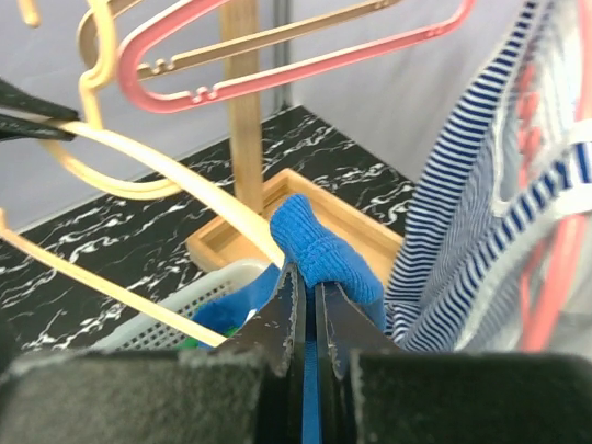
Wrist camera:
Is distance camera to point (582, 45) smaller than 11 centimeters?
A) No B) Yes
A

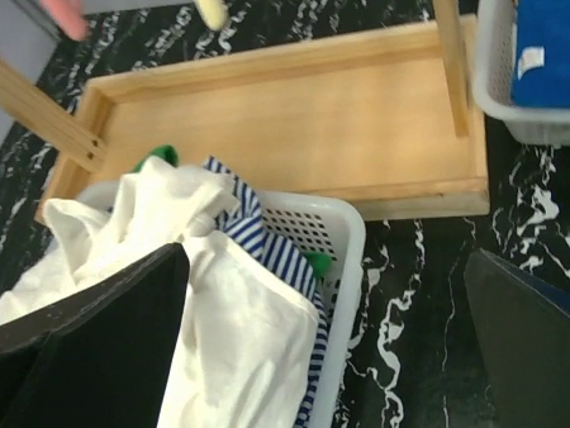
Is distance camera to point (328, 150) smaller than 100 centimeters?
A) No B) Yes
B

